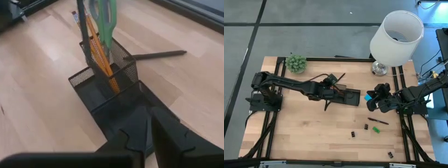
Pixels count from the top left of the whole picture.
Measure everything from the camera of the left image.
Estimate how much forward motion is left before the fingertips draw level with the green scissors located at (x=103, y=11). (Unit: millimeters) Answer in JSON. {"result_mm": 236}
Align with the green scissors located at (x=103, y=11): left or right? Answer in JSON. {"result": "left"}
